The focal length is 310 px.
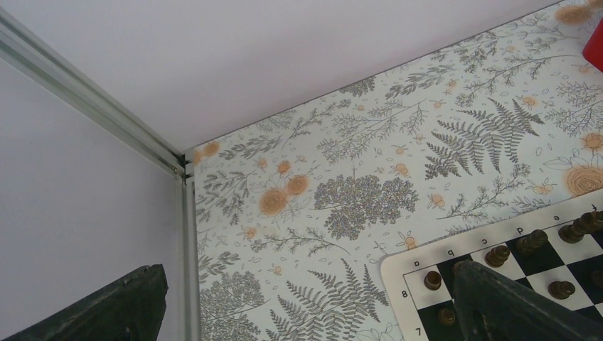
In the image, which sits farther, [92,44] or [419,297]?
[92,44]

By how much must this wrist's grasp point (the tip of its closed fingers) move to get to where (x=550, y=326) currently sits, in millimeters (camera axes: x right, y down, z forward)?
(45, -5, -37)

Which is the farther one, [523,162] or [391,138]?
[391,138]

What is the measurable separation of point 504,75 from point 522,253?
24.4 centimetres

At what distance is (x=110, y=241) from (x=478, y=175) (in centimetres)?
44.9

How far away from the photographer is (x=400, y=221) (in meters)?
0.36

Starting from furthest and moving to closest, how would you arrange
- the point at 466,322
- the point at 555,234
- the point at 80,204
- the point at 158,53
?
the point at 158,53 → the point at 80,204 → the point at 555,234 → the point at 466,322

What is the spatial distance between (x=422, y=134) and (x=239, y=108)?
0.920ft

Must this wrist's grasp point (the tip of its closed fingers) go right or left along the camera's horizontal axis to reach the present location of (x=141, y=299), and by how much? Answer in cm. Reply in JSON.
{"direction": "left", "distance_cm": 4.5}

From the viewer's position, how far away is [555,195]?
12.92 inches

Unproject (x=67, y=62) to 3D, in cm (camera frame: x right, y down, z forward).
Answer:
(-28.7, -13.1, 37.0)

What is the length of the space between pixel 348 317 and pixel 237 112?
34.5 cm

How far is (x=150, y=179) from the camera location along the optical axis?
1.587 ft

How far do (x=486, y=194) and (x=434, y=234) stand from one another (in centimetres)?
7.6

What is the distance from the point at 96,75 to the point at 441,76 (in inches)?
18.59

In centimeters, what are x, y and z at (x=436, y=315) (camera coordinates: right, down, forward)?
(13.6, 14.7, 30.9)

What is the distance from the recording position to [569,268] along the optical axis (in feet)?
0.96

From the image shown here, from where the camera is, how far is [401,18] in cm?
42.8

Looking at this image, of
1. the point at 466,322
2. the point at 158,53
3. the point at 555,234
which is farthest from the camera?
the point at 158,53

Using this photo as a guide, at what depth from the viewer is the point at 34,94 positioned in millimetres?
342

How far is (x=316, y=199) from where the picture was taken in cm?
41.1

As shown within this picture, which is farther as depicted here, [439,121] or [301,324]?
[439,121]

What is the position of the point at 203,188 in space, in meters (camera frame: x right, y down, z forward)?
(-0.153, 0.030, 0.477)

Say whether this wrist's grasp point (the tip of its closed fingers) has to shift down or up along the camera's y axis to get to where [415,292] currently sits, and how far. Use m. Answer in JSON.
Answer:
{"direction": "down", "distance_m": 0.095}

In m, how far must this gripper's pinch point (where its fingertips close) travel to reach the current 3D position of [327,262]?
0.28

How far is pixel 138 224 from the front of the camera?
16.70 inches

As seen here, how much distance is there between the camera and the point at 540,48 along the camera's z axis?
0.42 metres
